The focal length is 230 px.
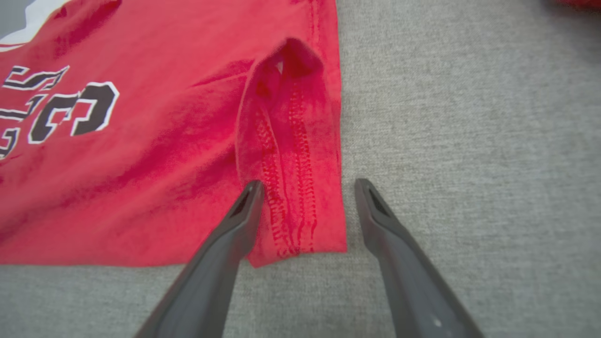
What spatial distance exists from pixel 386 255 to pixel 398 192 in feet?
0.106

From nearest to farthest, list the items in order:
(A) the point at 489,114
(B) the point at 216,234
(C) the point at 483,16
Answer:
(B) the point at 216,234 → (A) the point at 489,114 → (C) the point at 483,16

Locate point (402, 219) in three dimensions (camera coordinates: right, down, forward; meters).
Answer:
(0.040, 0.021, 0.092)

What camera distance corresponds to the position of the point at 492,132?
0.096 metres

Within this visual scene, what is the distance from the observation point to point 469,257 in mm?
82

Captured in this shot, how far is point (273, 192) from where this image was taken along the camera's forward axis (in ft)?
0.340

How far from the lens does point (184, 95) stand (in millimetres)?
118

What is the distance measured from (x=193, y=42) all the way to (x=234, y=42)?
0.107 feet

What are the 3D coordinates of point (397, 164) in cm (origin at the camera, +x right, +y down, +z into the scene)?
(4.2, -0.1, 10.0)

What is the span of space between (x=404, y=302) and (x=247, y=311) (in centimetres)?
6.3

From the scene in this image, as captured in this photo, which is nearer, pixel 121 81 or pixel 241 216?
pixel 241 216

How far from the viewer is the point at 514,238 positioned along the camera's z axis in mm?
81

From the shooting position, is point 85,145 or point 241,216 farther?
point 85,145

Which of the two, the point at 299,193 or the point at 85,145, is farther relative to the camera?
the point at 85,145

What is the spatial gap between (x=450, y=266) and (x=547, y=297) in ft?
0.103

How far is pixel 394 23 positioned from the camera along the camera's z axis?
130 mm

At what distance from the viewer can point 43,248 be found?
0.120 m

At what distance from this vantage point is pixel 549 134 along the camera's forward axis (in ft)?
0.297

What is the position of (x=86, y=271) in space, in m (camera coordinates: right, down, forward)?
(-0.111, 0.054, 0.115)

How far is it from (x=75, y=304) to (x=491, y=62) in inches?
9.39

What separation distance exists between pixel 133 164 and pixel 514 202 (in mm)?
172

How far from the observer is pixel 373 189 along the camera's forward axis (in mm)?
93

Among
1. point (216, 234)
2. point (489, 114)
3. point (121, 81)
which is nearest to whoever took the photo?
point (216, 234)
